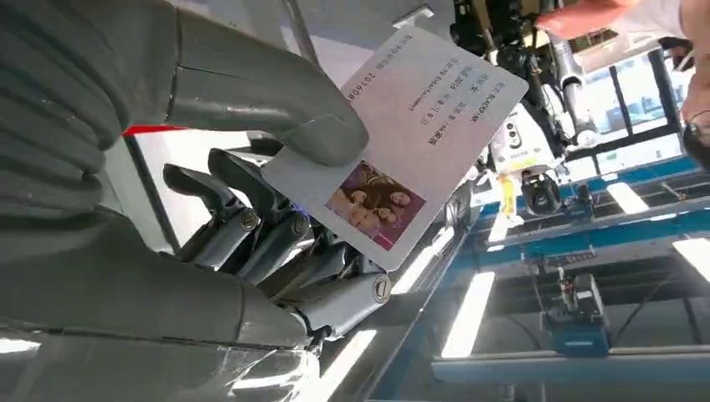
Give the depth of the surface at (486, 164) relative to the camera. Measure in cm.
about 208.1 cm
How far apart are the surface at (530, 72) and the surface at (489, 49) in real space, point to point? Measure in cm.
about 26.4 cm
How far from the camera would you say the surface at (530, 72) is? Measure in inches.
about 70.9 in
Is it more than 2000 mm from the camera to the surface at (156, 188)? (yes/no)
yes
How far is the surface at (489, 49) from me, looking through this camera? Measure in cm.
about 193.0 cm
